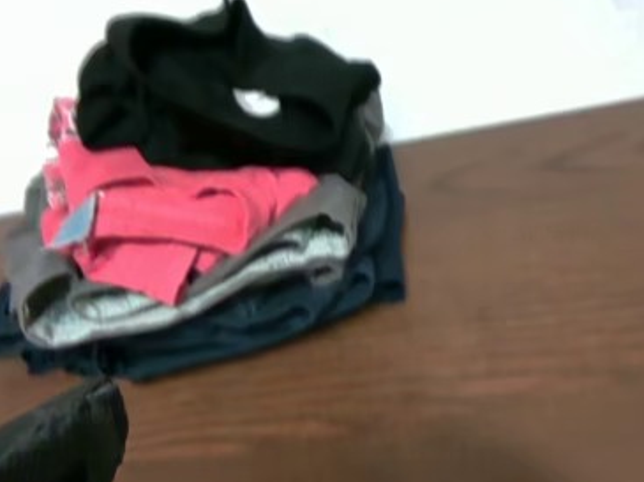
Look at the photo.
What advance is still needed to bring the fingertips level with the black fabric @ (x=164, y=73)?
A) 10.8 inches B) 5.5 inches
A) 10.8 inches
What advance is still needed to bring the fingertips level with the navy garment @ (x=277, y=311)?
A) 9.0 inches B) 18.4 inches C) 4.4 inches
A) 9.0 inches
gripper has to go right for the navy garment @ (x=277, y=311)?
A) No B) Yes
A) No
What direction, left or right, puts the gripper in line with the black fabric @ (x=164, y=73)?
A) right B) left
B) left
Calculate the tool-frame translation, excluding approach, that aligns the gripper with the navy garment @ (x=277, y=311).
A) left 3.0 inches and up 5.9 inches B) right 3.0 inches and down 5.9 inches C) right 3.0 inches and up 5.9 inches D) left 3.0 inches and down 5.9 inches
D) left 3.0 inches and down 5.9 inches
